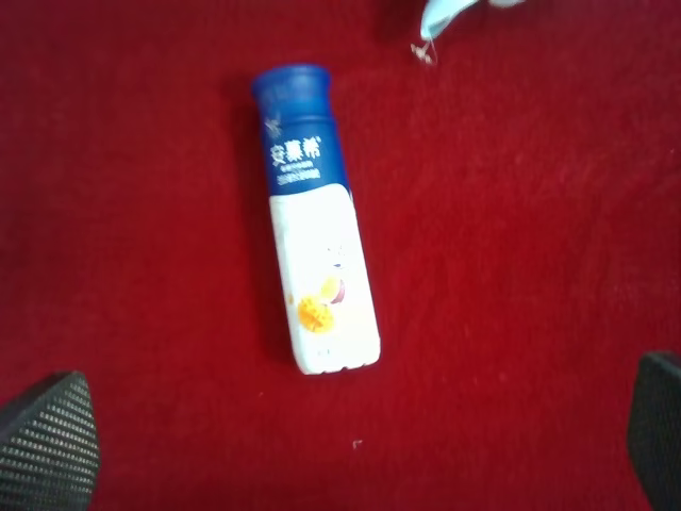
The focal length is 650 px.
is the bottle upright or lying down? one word lying
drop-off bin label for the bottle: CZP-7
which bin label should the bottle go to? The bottle should go to bin CZP-7.
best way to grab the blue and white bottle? gently, across the middle of its body
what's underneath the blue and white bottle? a red surface
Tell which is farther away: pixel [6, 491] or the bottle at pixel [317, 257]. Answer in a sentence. Comparing how far pixel [6, 491] and the bottle at pixel [317, 257] are from the camera, the farther is the bottle at pixel [317, 257].
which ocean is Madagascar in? the Indian Ocean
